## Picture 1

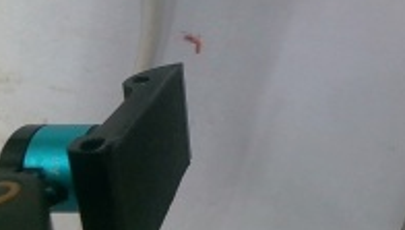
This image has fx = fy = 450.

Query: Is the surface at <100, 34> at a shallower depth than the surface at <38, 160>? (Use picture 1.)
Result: No.
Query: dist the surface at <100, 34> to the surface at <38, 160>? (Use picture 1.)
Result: 169mm.
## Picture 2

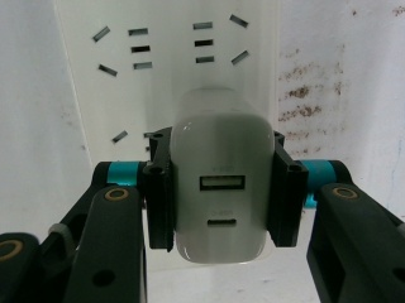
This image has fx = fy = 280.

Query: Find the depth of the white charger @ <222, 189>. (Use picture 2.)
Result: 88mm.
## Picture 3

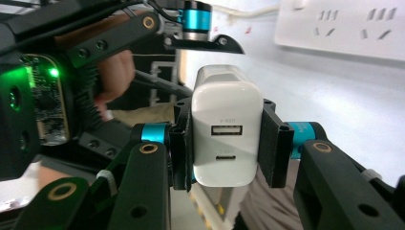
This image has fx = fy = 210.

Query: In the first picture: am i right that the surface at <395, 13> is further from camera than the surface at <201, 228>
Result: No.
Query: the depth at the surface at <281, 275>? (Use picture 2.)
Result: 193mm.
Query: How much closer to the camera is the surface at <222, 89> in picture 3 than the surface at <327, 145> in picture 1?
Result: 160mm.
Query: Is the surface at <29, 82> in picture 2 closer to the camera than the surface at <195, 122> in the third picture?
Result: No.
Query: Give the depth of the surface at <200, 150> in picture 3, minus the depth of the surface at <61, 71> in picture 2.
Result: -36mm.
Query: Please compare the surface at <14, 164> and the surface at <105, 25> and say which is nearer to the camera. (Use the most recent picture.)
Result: The surface at <14, 164>.
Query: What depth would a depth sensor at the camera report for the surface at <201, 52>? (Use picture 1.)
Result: 242mm.
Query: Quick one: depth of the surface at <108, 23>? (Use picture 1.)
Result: 245mm.
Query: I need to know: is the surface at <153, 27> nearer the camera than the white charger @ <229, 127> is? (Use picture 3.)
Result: No.
